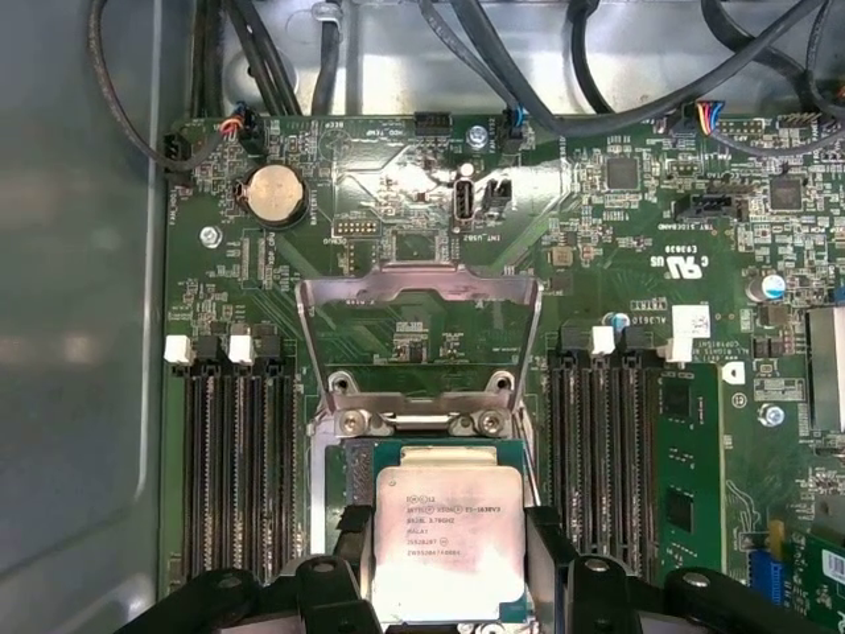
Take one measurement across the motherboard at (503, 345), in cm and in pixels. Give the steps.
Physical size ≈ 14.3 cm
Endpoints: (502, 574), (506, 113)
Apparent size = sqrt((506 - 502)^2 + (574 - 113)^2) = 461 px
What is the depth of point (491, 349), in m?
0.182
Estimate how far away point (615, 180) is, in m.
0.186
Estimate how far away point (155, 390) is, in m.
0.178
